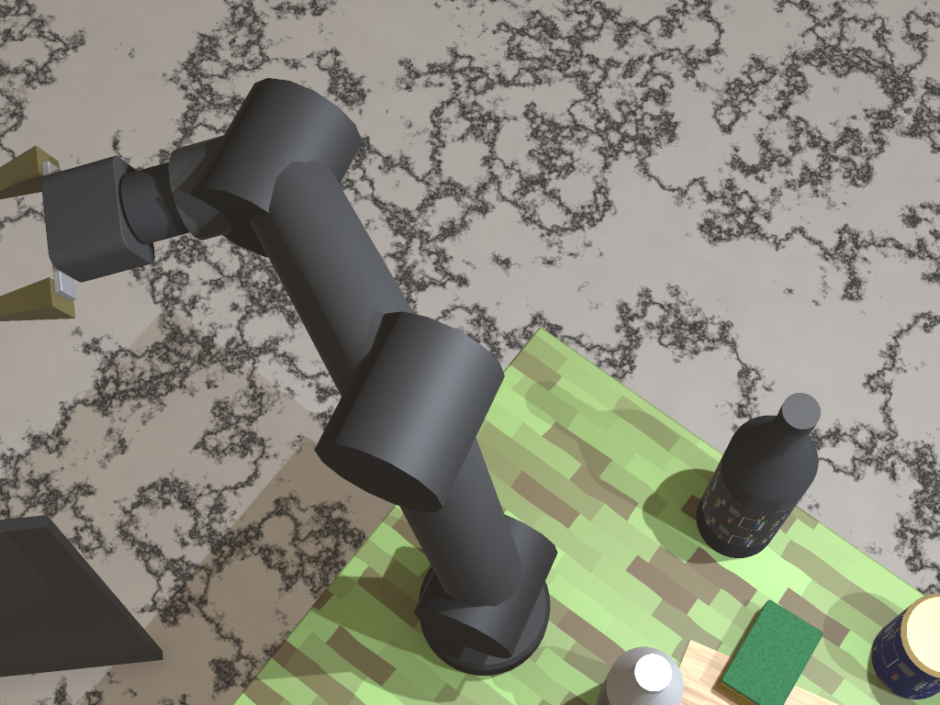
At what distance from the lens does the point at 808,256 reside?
263.9 centimetres

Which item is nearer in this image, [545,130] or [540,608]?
[540,608]

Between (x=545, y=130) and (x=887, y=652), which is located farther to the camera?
(x=545, y=130)

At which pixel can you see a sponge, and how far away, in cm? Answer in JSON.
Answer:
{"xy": [770, 657], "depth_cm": 140.9}

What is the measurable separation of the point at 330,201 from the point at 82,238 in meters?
0.196

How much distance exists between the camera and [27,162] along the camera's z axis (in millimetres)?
1195

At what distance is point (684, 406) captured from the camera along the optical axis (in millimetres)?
2536

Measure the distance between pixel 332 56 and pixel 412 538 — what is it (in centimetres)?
148.4

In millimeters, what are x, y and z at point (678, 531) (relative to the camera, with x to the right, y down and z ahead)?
(198, 169, 1487)

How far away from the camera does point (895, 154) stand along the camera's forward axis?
8.905 ft

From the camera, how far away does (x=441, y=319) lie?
2588 millimetres

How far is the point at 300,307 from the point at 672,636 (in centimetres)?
56.5

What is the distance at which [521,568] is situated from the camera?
4.321ft

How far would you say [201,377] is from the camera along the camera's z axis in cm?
254.5

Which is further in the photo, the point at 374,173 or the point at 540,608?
the point at 374,173

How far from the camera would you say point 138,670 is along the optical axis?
236.7 cm

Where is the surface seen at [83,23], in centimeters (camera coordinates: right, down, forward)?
(-68.8, -58.6, 279.7)

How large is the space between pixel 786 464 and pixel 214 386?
143.3 centimetres
